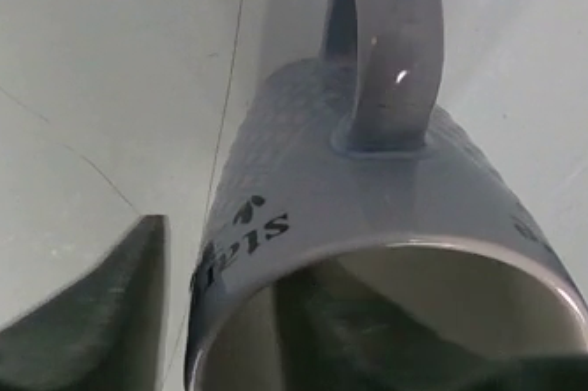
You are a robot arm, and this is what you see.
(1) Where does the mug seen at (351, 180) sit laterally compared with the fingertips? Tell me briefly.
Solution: It's 2.2 cm right.
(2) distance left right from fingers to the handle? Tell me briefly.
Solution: About 2.6 cm right, I think.
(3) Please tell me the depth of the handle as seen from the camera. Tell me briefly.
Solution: Estimated at 10.6 cm.
